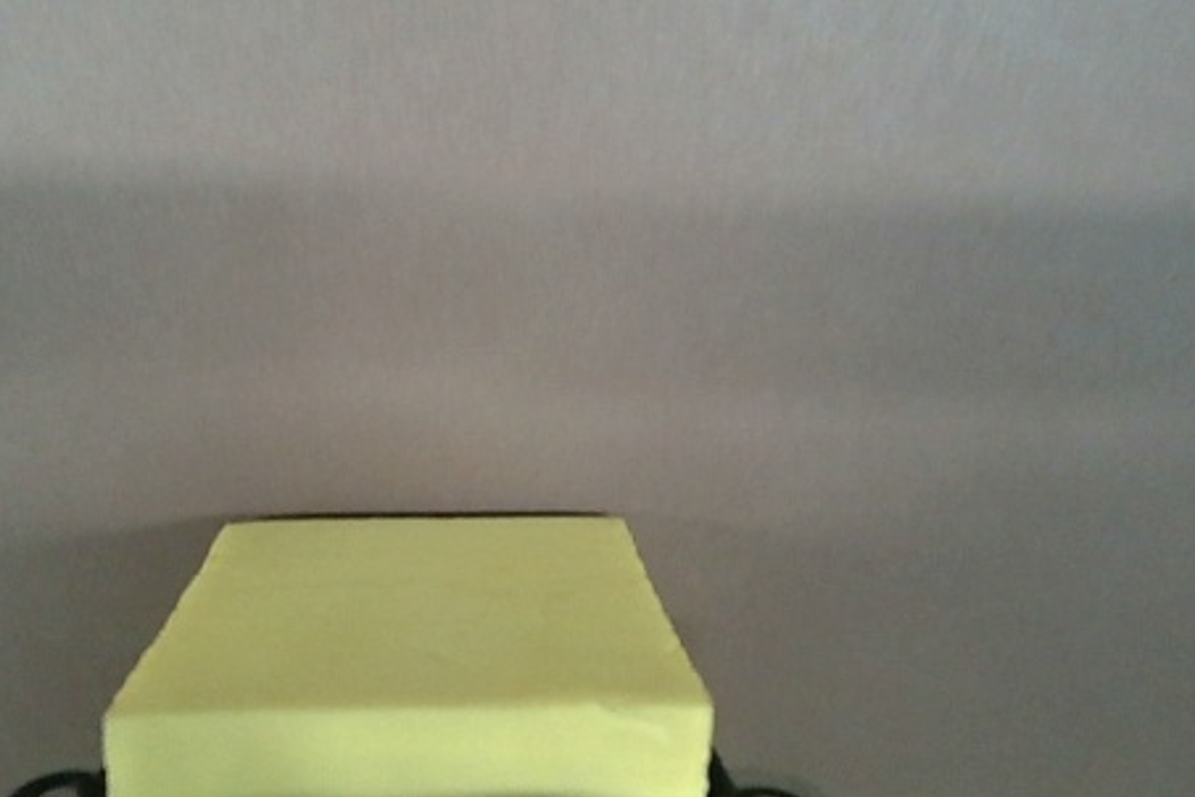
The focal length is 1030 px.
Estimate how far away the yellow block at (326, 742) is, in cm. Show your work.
Physical span ≈ 6.1 cm
Endpoints: (106, 742), (710, 742)
Span in the image = 710 - 106 = 604 px
Distance = focal length × physical span / span in the image = 1030 × 6.1 / 604 = 10.4 cm
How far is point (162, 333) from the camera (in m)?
0.15
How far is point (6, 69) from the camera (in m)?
0.14
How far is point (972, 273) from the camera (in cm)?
15.6
